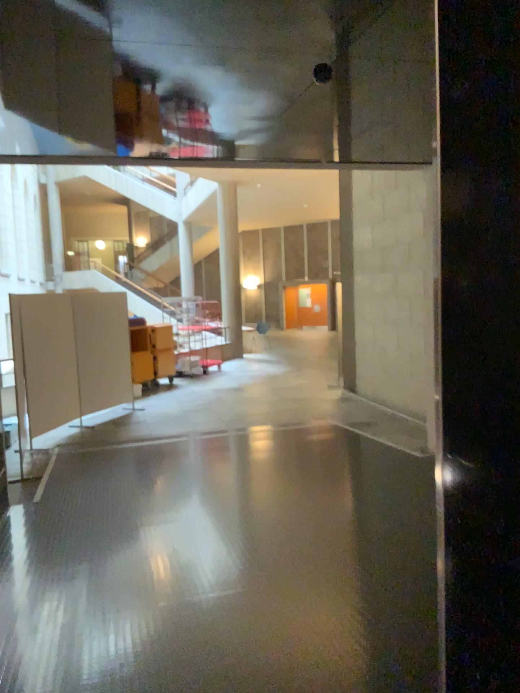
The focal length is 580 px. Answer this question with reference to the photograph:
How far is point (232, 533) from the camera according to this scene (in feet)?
12.3

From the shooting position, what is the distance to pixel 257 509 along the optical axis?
411cm

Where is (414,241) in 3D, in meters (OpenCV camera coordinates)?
(0.32, -0.22, 1.19)

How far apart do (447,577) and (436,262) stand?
2.00 ft

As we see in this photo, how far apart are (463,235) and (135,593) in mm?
2667

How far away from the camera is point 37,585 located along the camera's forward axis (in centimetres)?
315

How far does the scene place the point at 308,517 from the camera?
13.1 feet

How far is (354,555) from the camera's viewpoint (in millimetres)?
3353

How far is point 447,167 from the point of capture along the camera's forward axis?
1.06 meters

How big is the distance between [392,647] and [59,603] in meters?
1.65

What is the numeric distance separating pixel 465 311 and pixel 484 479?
29cm

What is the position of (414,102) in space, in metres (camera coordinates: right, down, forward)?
(0.30, -0.48, 1.13)

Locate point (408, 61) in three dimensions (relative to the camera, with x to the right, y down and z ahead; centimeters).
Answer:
(29, -56, 114)

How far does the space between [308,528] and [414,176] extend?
10.1ft

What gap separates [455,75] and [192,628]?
2.48 meters

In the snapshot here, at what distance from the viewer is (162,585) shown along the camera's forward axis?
3091mm

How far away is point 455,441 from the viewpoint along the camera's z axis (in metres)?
1.06

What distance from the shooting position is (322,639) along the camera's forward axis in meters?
2.49
